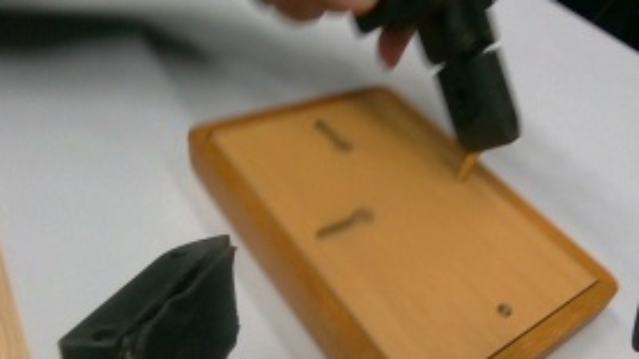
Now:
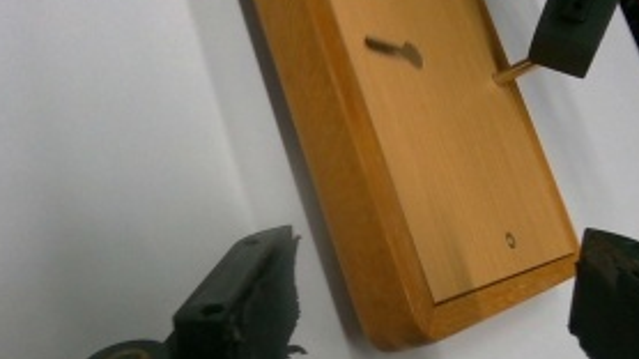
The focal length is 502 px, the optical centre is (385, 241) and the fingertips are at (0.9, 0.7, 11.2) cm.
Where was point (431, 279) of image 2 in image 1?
out of view
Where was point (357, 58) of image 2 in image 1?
[312, 251]
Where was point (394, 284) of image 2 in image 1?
out of view
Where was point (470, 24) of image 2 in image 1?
[415, 156]
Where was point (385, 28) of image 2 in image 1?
[332, 213]
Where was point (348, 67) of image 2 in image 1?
[305, 264]
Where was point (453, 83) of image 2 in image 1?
[411, 212]
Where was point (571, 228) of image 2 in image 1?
[589, 259]
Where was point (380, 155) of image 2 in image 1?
[346, 313]
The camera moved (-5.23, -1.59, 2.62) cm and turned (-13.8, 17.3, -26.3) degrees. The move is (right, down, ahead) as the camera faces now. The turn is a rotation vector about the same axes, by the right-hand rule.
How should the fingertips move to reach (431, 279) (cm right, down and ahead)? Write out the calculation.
Same point in image 1: out of view, so can't triangulate
Depth ≈ 14.3 cm
Right of the camera = (x - centre x) × depth / focal length = (431 - 385) × 14.3 / 502 = 1.3 cm
Down from the camera = (y - centre y) × depth / focal length = (279 - 241) × 14.3 / 502 = 1.1 cm
Offset = (right, down, depth) - fingertips = (1.3, 1.1, 14.3) - (0.9, 0.7, 11.2) = (0.4, 0.4, 3.1) cm
Between the fingers? no
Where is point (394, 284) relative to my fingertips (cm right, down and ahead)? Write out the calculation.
Same point in image 1: out of view, so can't triangulate
Depth ≈ 12.7 cm
Right of the camera = (x - centre x) × depth / focal length = (394 - 385) × 12.7 / 502 = 0.2 cm
Down from the camera = (y - centre y) × depth / focal length = (284 - 241) × 12.7 / 502 = 1.1 cm
Offset = (right, down, depth) - fingertips = (0.2, 1.1, 12.7) - (0.9, 0.7, 11.2) = (-0.7, 0.4, 1.5) cm
Between the fingers? maybe
